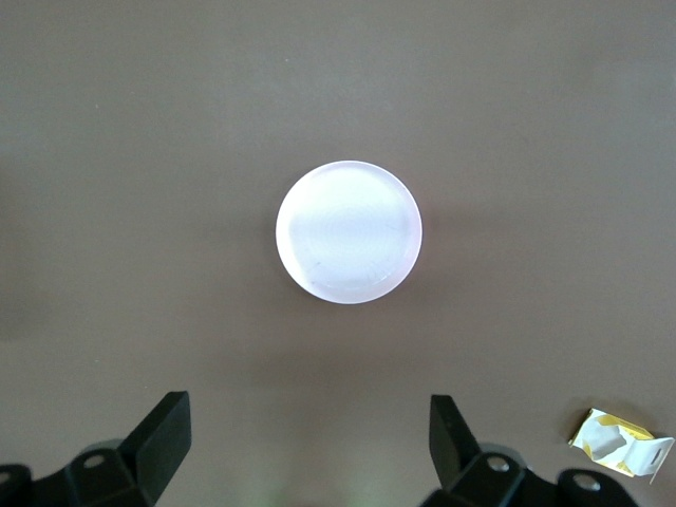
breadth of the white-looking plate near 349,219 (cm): 19
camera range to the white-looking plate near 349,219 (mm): 530
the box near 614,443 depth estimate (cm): 57
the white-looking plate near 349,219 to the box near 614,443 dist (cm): 49
